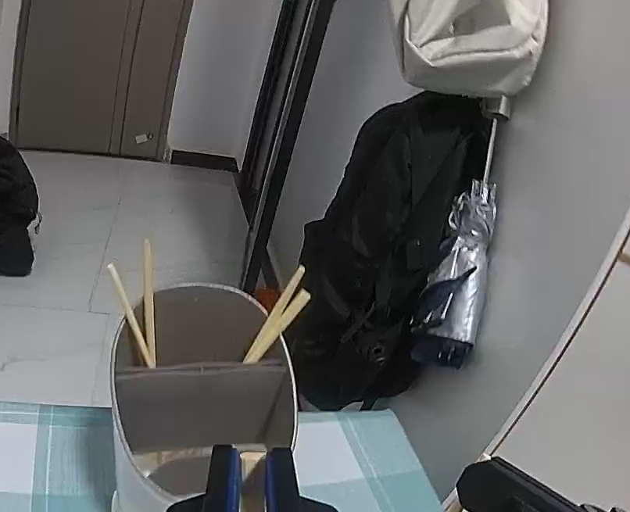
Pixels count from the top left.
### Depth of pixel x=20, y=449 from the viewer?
around 12.5 inches

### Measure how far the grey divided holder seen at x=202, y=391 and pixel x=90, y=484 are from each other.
around 5.9 inches

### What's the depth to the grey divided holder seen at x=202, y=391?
around 10.8 inches

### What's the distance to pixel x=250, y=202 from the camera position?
around 84.2 inches

